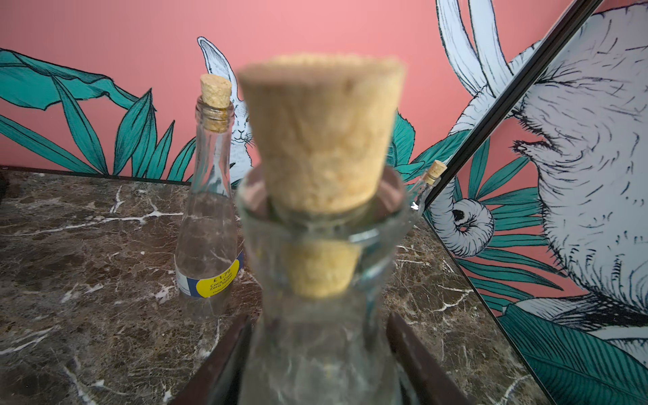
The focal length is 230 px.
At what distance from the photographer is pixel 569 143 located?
51.2 cm

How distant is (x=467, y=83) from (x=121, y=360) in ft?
2.784

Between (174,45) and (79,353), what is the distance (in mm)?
445

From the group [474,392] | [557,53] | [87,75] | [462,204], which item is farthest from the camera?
[462,204]

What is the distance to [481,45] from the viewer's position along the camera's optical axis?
0.531 m

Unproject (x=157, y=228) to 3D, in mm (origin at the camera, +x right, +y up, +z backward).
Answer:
(-306, -57, -434)

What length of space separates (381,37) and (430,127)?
11.42 inches

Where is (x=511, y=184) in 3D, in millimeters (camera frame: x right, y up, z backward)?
(521, 30, -610)

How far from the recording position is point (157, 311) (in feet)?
1.126

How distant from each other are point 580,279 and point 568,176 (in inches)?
8.28

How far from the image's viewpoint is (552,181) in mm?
535

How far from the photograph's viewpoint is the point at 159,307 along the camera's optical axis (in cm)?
34.8

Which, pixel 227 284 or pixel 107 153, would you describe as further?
pixel 107 153

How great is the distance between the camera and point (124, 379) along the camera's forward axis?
11.19 inches

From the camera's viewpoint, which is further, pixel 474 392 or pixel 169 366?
pixel 474 392

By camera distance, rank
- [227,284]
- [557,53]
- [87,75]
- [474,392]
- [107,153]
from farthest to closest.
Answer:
[557,53], [107,153], [474,392], [87,75], [227,284]

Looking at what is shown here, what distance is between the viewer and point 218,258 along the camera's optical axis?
271mm

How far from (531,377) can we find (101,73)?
0.992m

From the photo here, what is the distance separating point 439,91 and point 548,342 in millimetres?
610

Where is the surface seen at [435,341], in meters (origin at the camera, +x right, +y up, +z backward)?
(0.239, -0.276, -0.462)

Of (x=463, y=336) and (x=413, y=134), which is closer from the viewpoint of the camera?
(x=463, y=336)

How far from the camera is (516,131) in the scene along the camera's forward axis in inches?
23.97

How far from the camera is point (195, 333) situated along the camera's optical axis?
34.1cm
